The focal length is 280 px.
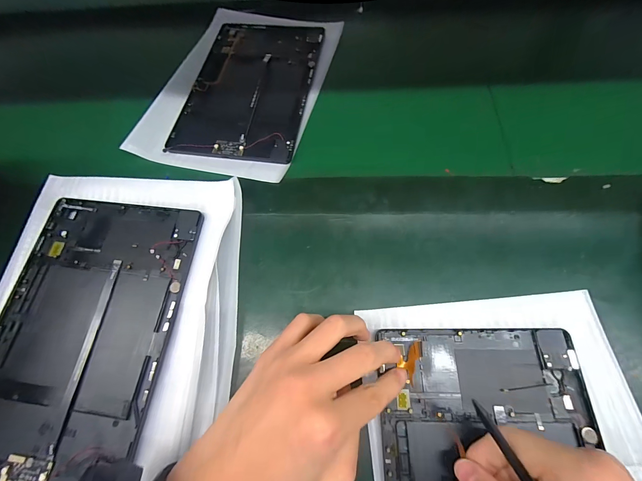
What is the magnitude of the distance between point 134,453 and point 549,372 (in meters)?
0.327

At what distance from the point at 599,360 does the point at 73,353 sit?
1.411ft

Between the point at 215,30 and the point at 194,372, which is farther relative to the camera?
the point at 215,30

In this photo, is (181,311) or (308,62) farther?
(308,62)

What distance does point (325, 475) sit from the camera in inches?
6.67

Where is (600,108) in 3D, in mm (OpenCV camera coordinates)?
(547, -258, 554)

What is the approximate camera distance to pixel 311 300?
0.864 feet

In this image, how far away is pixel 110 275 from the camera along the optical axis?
25.8 centimetres

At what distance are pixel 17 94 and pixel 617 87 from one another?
1.115 metres

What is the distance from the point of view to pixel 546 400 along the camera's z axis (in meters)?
0.220

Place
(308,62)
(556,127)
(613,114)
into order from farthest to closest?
(556,127)
(613,114)
(308,62)

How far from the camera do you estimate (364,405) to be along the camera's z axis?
181mm

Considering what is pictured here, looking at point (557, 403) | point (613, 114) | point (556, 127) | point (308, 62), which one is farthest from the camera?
point (556, 127)

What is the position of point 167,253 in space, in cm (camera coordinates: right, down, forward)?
(-14.4, 1.2, 26.4)

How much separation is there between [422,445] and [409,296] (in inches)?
4.47

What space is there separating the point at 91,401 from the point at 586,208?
47.2 cm

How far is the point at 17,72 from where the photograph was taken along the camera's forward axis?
505 millimetres

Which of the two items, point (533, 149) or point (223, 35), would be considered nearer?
point (223, 35)

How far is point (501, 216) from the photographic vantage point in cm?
27.7

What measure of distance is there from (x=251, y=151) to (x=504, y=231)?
0.280 meters

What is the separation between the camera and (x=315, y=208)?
29.3 centimetres

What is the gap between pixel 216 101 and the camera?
359 millimetres

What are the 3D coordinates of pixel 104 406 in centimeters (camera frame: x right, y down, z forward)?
(-17.1, 13.1, 22.3)
